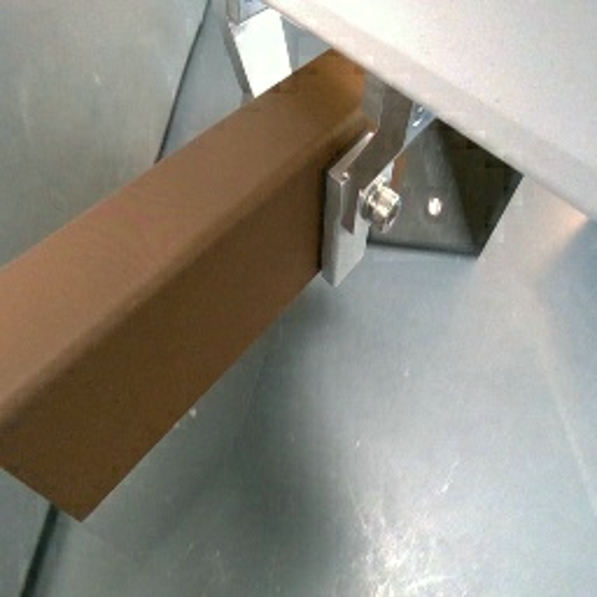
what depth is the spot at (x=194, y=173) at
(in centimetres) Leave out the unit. 9.8
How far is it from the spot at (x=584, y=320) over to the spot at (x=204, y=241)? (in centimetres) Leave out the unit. 25.4
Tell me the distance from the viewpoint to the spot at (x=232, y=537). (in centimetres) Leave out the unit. 15.5
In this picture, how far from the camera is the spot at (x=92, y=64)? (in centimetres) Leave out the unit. 22.8
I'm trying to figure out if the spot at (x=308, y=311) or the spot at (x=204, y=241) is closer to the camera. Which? spot at (x=204, y=241)
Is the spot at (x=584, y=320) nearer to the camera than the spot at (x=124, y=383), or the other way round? spot at (x=124, y=383)
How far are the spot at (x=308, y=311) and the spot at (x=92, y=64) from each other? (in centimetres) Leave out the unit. 18.0
